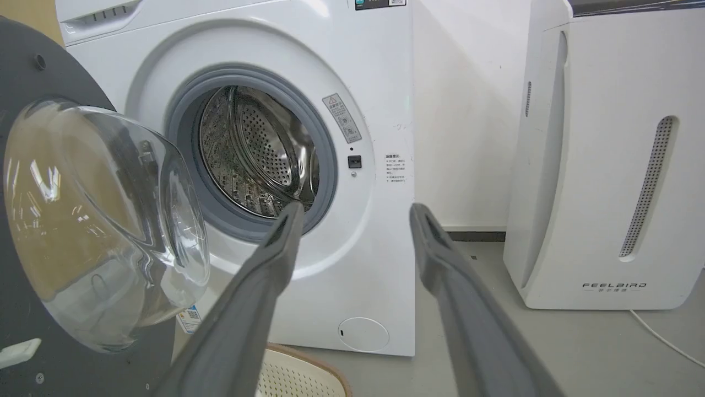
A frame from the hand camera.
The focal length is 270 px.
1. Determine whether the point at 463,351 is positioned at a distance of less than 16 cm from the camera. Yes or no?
yes
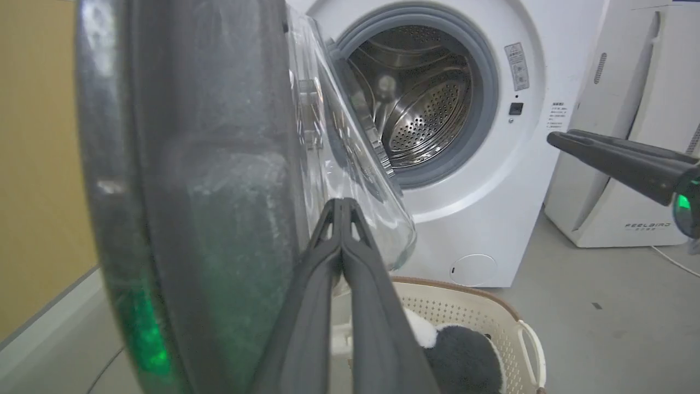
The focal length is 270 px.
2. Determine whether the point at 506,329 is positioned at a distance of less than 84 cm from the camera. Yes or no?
yes
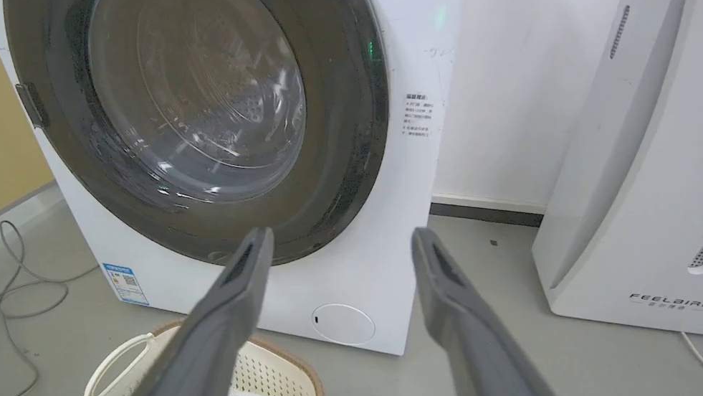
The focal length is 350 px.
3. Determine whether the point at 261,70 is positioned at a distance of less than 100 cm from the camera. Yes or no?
yes
